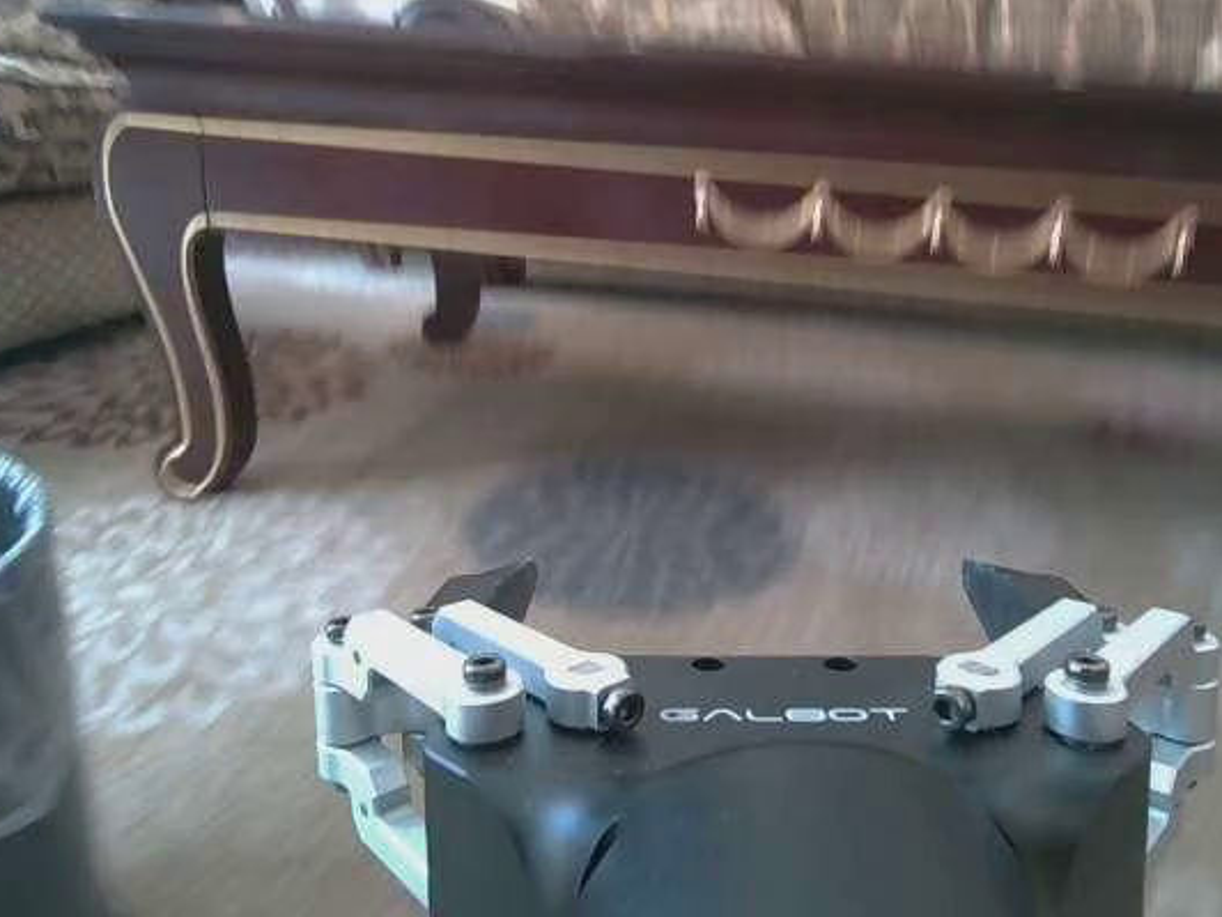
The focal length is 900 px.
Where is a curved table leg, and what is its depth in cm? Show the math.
Pixel: (150, 182)
Opposite edges: (143, 127), (218, 490)
Size in pixels = sqrt((218 - 143)^2 + (490 - 127)^2) = 371 px
True size: about 38.8 cm
Depth = focal length * true size / size in pixels = 900 * 38.8 / 371 = 94.1 cm
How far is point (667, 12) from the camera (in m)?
2.377
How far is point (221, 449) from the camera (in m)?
0.976
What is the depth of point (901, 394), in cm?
156.7
